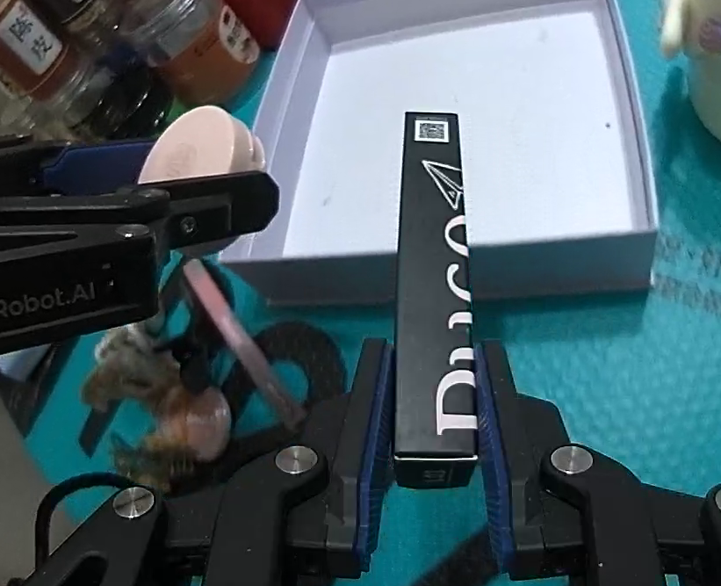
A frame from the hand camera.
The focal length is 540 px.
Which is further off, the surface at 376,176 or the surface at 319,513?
Probably the surface at 376,176.
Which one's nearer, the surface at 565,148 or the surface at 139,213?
Should be the surface at 139,213.
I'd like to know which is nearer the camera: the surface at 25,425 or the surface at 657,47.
That would be the surface at 657,47.
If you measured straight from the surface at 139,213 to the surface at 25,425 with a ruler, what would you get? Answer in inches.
About 15.9 inches apart.
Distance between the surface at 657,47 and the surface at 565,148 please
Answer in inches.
About 4.1 inches apart.
